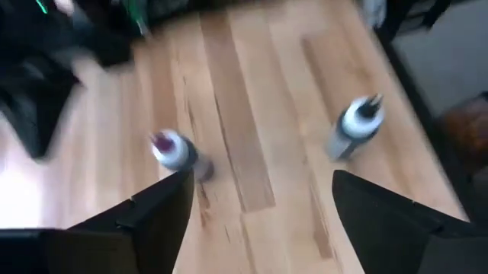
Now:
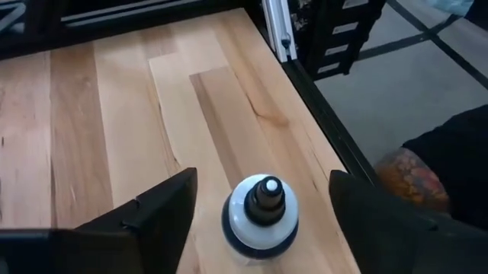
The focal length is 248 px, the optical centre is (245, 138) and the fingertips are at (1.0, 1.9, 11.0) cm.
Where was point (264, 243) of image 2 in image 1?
[360, 134]
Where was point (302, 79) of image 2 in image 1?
[381, 41]
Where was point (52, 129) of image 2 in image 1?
[210, 72]
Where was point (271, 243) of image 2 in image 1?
[362, 134]
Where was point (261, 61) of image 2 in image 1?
[351, 25]
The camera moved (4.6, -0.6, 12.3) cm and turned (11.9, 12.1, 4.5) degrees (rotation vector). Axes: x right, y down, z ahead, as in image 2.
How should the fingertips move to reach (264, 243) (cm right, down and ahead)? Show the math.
Same point in image 1: (360, 134)
Lens distortion: small
With the camera's turn undone = (360, 134) rotated by (-11.9, -12.1, -4.5) degrees = (304, 178)
Parallax in y = 178 − 243 = -65 px
Pixels from centre = 178 − 138 = 40 px
Depth = (focal length × move down − pixels from centre × move ahead) ÷ parallax = (248 × (-0.6) − 40 × 12.3) ÷ (-65) = (-148.8 − 492) ÷ (-65) = -640.8 ÷ (-65) = 9.9 cm
Right of the camera = (x − centre x) × depth ÷ focal length = (264 − 245) × 9.9 ÷ 248 = 0.8 cm
Down from the camera = (y − centre y) × depth ÷ focal length = (243 − 138) × 9.9 ÷ 248 = 4.2 cm
From the fingertips = (right, down, depth) − fingertips = (0.8, 4.2, 9.9) − (1.0, 1.9, 11.0) = (-0.2, 2.3, -1.1) cm
Would the fingertips close on that exact spot? maybe
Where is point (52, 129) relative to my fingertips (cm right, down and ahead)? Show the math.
Same point in image 1: (210, 72)
Lens distortion: small
With the camera's turn undone = (210, 72) rotated by (-11.9, -12.1, -4.5) degrees = (153, 128)
Parallax in x = 153 − 52 = 101 px
Pixels from centre = 153 − 245 = -92 px
Depth = (focal length × move right − pixels from centre × move ahead) ÷ parallax = (248 × 4.6 − (-92) × 12.3) ÷ 101 = (1140.8 − (-1131.6)) ÷ 101 = 2272.4 ÷ 101 = 22.5 cm
Right of the camera ≈ -17.9 cm
Down from the camera ≈ -0.8 cm
From the fingertips = (right, down, depth) − fingertips = (-17.9, -0.8, 22.5) − (1.0, 1.9, 11.0) = (-18.9, -2.7, 11.5) cm
Would the fingertips close on that exact spot? no
